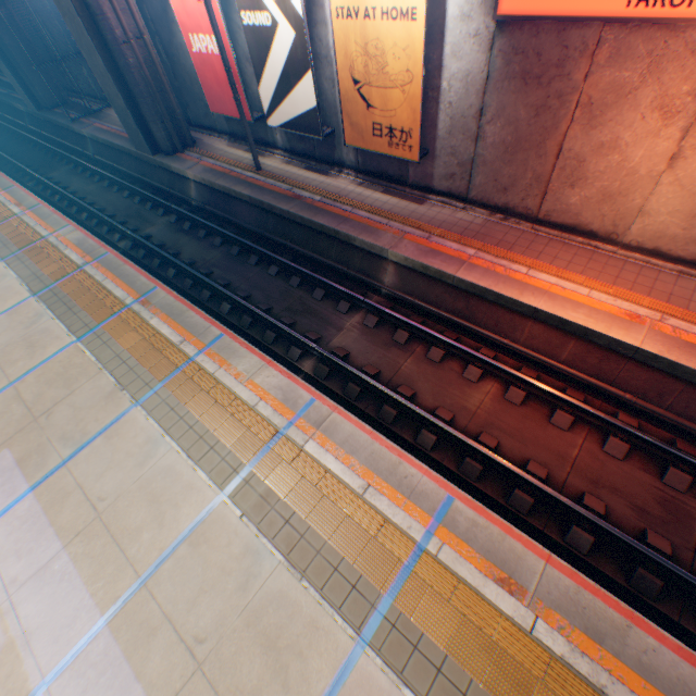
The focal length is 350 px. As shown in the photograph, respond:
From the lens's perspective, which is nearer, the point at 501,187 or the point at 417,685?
the point at 417,685

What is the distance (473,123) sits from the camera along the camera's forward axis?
8664 millimetres

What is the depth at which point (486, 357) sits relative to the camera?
812cm

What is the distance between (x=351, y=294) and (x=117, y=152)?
16.3m

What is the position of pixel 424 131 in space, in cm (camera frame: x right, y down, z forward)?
(211, -598, 959)

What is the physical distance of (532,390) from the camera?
7.71 m

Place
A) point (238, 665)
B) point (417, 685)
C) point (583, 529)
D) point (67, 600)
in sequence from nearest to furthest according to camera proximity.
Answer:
point (417, 685), point (238, 665), point (67, 600), point (583, 529)

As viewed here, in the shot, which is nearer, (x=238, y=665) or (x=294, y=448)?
(x=238, y=665)

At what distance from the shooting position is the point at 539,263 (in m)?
8.57

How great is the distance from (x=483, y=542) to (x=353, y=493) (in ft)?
6.75

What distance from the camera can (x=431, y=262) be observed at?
29.8 feet

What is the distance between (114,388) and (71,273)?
5.41m

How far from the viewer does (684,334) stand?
6926 mm

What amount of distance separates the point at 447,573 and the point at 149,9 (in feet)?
66.6

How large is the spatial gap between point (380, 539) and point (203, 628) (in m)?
2.73

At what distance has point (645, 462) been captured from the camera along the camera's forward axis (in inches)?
264

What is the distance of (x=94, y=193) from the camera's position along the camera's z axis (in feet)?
54.7

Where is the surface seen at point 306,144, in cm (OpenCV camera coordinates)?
(-154, -748, 1277)

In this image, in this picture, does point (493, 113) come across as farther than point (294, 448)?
Yes

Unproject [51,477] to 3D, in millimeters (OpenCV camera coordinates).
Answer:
(-5552, 2435, 6520)

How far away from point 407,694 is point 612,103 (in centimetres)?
1041

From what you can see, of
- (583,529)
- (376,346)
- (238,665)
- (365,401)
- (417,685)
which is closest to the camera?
(417,685)

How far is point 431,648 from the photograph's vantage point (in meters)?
4.50
